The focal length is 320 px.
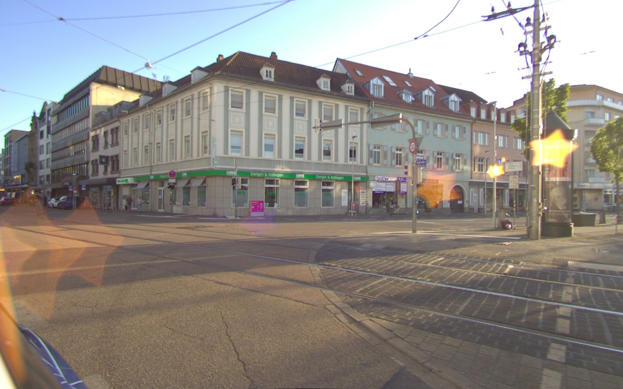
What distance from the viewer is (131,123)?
3794 cm

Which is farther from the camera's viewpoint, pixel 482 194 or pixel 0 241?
pixel 482 194

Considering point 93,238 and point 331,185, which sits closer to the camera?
point 93,238

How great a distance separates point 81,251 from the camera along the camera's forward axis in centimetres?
840

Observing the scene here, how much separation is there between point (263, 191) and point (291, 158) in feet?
12.8

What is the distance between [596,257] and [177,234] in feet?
42.0

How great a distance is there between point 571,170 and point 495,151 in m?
31.0

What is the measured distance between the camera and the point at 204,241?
10.4m

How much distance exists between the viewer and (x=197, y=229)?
1505cm

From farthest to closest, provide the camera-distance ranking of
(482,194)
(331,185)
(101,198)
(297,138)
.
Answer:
(101,198)
(482,194)
(331,185)
(297,138)

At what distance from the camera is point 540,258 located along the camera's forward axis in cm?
794

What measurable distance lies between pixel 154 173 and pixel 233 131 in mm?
11965

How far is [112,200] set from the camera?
41.2 metres

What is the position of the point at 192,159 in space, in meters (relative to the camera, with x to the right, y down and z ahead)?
(-10.09, -2.96, 28.64)

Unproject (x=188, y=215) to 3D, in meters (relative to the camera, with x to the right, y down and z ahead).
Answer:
(-10.41, 1.85, 28.50)

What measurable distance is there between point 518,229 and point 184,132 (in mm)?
26697

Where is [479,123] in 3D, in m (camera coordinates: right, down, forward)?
(21.33, -8.39, 39.96)

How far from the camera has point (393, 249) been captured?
9347 millimetres

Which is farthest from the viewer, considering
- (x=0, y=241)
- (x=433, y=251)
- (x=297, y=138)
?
(x=297, y=138)

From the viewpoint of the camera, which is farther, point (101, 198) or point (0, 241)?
point (101, 198)

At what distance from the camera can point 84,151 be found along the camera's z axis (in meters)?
50.1

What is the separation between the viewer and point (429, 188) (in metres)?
36.3

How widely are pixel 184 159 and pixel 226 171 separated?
19.2 ft
